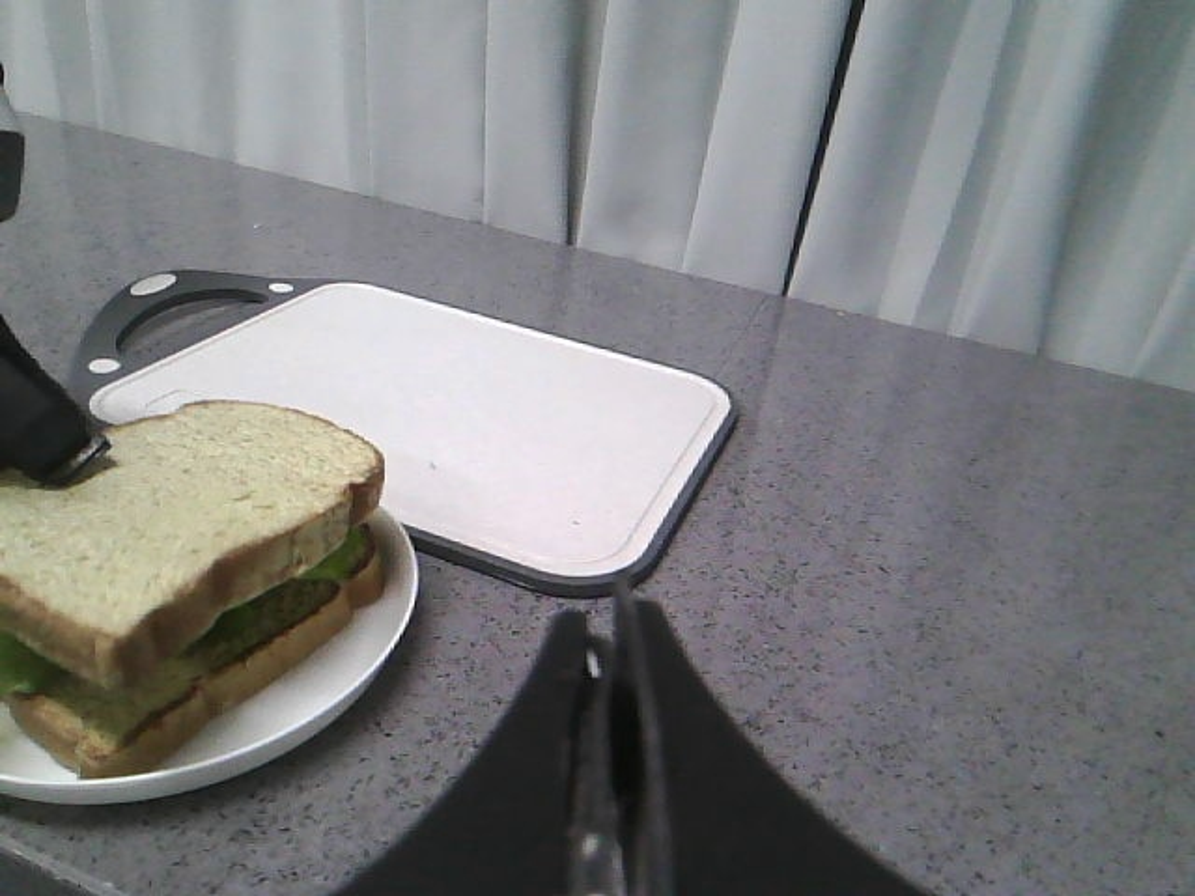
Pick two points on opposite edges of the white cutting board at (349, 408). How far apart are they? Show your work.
Physical span ≈ 31.2 cm
Opposite edges: (165, 358), (689, 502)
Span in pixels = √((689 − 165)² + (502 − 358)²) = 543 px
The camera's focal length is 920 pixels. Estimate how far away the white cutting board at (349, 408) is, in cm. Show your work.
Distance = focal length × physical span ÷ span in pixels = 920 × 31.2 ÷ 543 = 52.9 cm
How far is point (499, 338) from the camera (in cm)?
62.0
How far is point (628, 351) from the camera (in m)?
0.644
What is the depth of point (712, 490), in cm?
49.5
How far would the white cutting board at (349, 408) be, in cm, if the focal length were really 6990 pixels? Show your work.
Distance = focal length × physical span ÷ span in pixels = 6990 × 31.2 ÷ 543 = 401.6 cm
